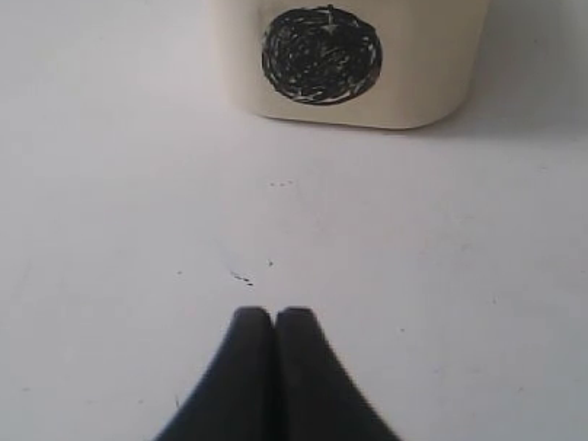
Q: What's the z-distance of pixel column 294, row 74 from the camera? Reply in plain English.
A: In camera coordinates, pixel column 294, row 74 has a depth of 399 mm.
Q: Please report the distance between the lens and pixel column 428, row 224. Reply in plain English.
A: Pixel column 428, row 224 lies at roughly 363 mm from the camera.
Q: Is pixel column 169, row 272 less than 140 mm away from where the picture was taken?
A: no
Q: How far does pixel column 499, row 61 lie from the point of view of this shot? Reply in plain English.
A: The camera sees pixel column 499, row 61 at a depth of 481 mm.
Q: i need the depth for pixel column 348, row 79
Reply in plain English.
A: From the lens, pixel column 348, row 79 is about 394 mm away.
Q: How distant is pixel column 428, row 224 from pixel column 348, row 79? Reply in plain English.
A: In the real scene, pixel column 348, row 79 and pixel column 428, row 224 are separated by 94 mm, point to point.
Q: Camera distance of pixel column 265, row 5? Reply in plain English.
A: The depth at pixel column 265, row 5 is 370 mm.
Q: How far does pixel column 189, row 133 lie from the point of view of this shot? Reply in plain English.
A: As far as I can tell, pixel column 189, row 133 is 426 mm from the camera.
